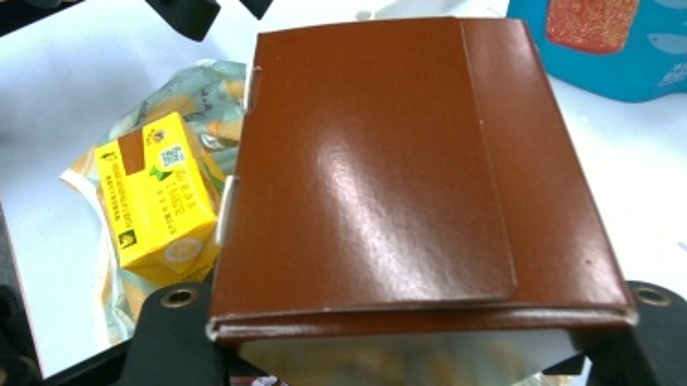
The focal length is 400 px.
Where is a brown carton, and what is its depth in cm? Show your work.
Position in the image: (394, 165)
Endpoints: (229, 218), (599, 218)
Apparent size = 599 - 229 = 370 px
Actual size: about 6.3 cm
Distance from the camera = focal length * actual size / apparent size = 400 * 6.3 / 370 = 6.8 cm
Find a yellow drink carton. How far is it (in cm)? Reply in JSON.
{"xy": [157, 189], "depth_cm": 16.3}
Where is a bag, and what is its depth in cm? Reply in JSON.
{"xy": [185, 96], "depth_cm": 26.8}
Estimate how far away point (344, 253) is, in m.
0.06
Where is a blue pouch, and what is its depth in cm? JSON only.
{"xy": [643, 37], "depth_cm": 24.8}
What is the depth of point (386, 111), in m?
0.08
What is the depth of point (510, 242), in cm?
6.5
